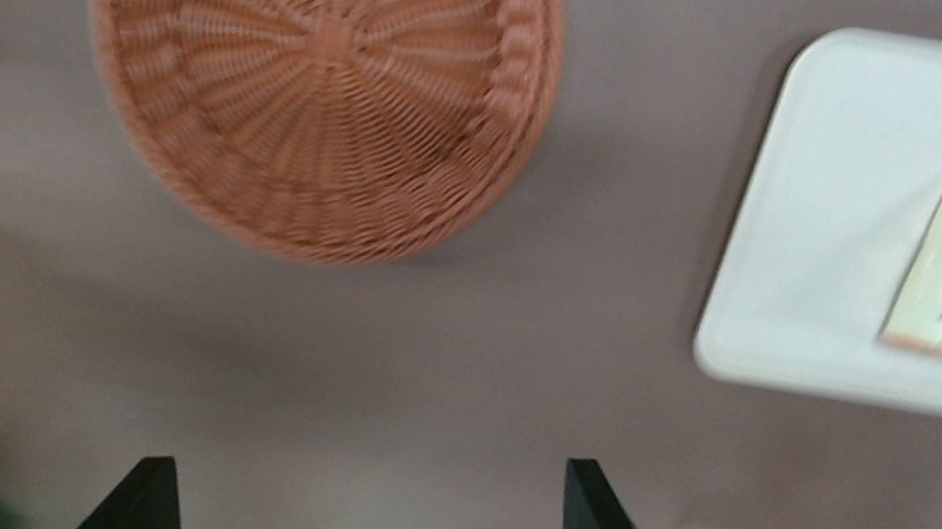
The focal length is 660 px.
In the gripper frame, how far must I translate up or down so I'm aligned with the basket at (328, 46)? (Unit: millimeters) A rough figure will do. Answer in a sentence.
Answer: In the gripper frame, the basket at (328, 46)'s up/down displacement from the approach line is 147 mm up.
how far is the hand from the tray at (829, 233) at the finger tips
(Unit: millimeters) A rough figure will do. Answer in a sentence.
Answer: The tray at (829, 233) is located 449 mm from the end effector's fingertips.
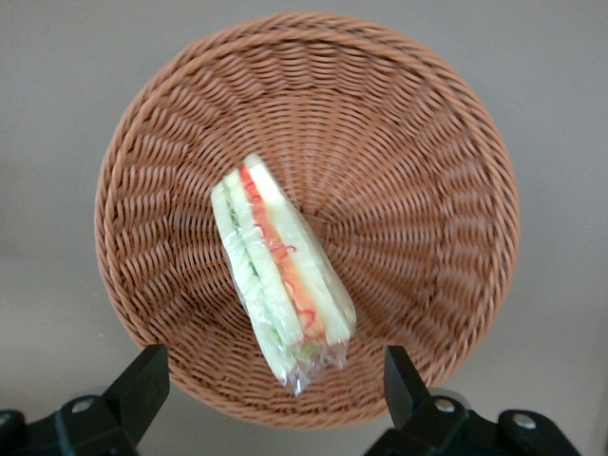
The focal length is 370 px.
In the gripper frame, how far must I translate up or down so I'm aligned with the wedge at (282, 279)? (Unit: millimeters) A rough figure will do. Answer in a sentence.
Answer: In the gripper frame, the wedge at (282, 279)'s up/down displacement from the approach line is 17 mm up.
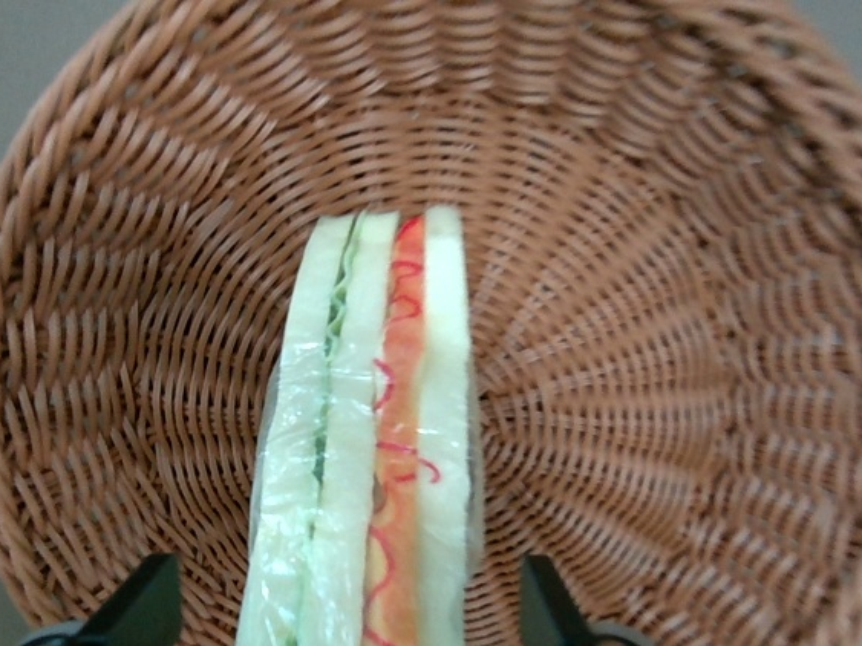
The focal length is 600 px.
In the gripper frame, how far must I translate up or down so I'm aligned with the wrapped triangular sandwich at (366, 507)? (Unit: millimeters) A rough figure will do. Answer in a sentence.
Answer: In the gripper frame, the wrapped triangular sandwich at (366, 507)'s up/down displacement from the approach line is 27 mm up.
